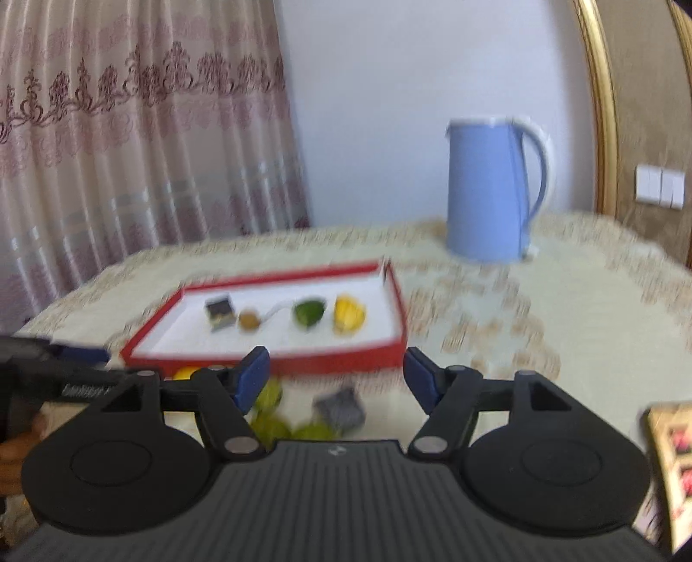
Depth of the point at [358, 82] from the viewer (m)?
roughly 1.158 m

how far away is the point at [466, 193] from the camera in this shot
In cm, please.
roughly 47.4 cm

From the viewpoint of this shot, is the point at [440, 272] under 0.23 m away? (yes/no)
no

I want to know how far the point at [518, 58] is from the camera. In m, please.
roughly 0.734 m

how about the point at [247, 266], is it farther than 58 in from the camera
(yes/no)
no

